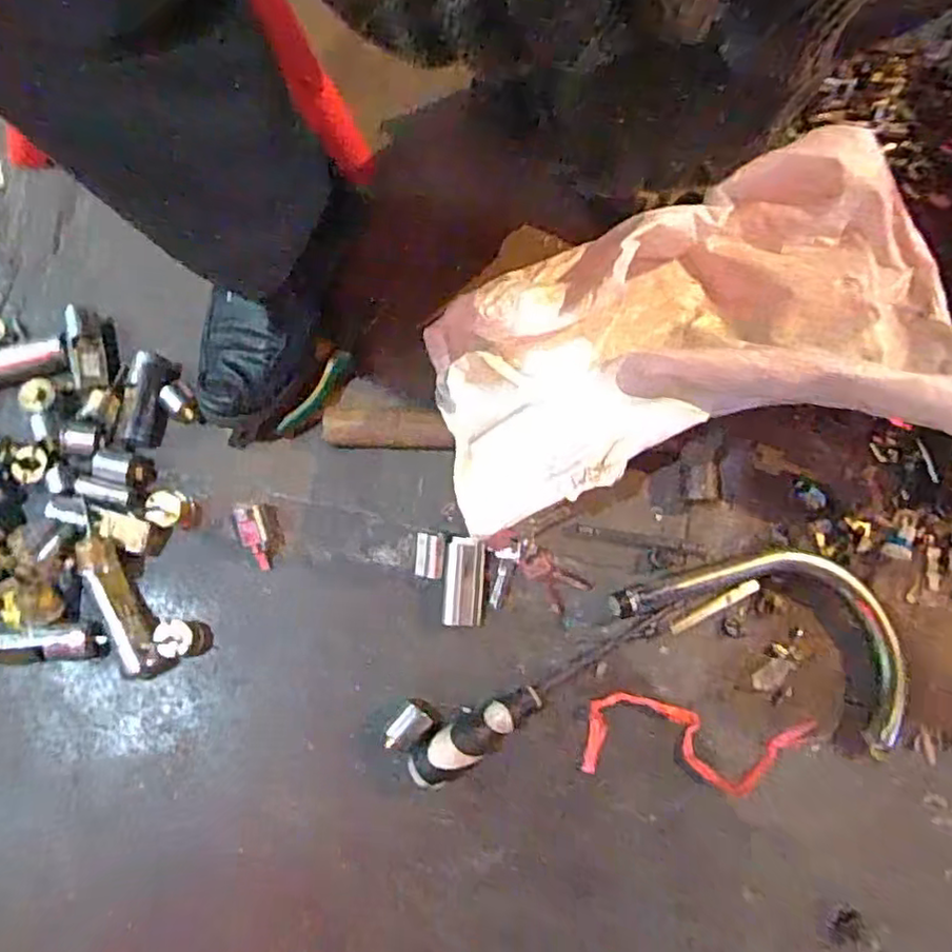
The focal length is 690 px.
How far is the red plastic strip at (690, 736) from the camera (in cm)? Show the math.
Edges: (589, 702), (812, 736)
Physical size across the view ≈ 18.2 cm
Apparent size = √((812 − 589)² + (736 − 702)²) = 226 px
Distance = focal length × physical size / apparent size = 690 × 18.2 / 226 = 55.6 cm
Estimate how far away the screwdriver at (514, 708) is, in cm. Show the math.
Edges: (406, 759), (668, 629)
Physical size across the view ≈ 22.8 cm
Apparent size = √((668 − 406)² + (759 − 629)²) = 292 px
Distance = focal length × physical size / apparent size = 690 × 22.8 / 292 = 53.9 cm
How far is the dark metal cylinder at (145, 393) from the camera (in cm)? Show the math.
Edges: (158, 353), (131, 450)
Physical size across the view ≈ 8.4 cm
Apparent size = √((158 − 131)² + (450 − 353)²) = 101 px
Distance = focal length × physical size / apparent size = 690 × 8.4 / 101 = 57.4 cm
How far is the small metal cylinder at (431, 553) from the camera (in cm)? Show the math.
Edges: (431, 533), (426, 579)
Physical size across the view ≈ 3.8 cm
Apparent size = √((431 − 426)² + (579 − 533)²) = 46 px
Distance = focal length × physical size / apparent size = 690 × 3.8 / 46 = 57.0 cm
